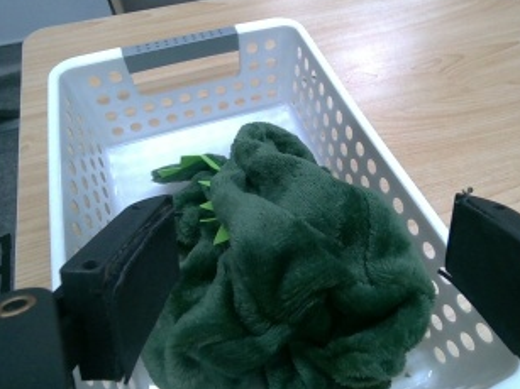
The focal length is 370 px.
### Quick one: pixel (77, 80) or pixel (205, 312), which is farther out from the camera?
Pixel (77, 80) is further away.

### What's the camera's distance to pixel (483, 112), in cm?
31.4 cm or so.

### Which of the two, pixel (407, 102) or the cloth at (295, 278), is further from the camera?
Pixel (407, 102) lies farther out.

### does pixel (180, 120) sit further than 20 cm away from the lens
yep

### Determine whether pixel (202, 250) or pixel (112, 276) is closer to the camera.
pixel (112, 276)

